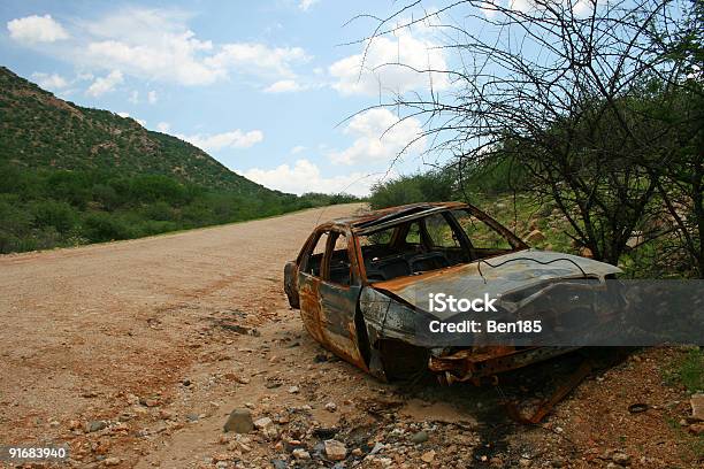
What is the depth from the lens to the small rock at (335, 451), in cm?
430.1
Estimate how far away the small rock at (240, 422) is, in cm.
475.0
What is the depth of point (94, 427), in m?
4.801
